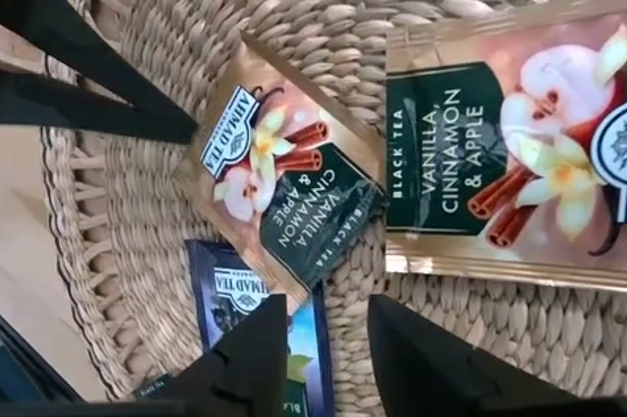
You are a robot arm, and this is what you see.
left or right for the vanilla-cinnamon sachet at x=547, y=112

right

Along the gripper's axis, how far is the vanilla-cinnamon sachet at x=547, y=112 ahead of the jaws?

0.006 m

